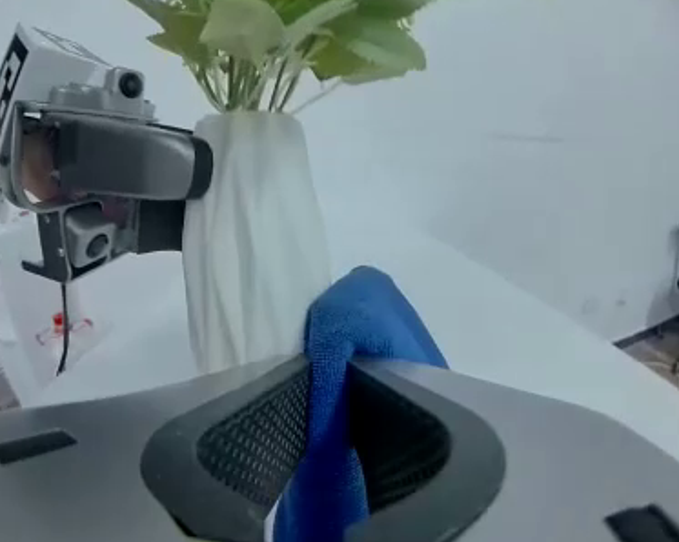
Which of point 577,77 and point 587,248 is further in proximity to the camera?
point 587,248

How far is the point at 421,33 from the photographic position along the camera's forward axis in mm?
662

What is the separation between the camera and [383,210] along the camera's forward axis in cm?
86.2

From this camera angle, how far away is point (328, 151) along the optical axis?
794 millimetres

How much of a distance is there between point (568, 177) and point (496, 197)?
353 mm

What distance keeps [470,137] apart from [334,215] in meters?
0.529

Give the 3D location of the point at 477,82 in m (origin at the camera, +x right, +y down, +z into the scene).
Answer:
(0.470, -0.609, 0.719)

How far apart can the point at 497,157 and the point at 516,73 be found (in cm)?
31.9

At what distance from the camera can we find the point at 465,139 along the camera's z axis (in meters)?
0.788

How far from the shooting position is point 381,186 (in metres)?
0.836

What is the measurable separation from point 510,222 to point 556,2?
0.930 meters

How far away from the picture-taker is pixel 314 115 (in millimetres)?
755

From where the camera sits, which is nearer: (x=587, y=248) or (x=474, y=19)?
(x=474, y=19)

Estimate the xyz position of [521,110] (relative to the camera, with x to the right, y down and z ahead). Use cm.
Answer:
(64.8, -53.8, 74.9)

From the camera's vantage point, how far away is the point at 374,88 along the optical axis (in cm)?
72.7

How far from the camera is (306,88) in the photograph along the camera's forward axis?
724 millimetres

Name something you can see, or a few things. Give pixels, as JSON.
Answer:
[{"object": "blue cloth", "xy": [341, 388]}]
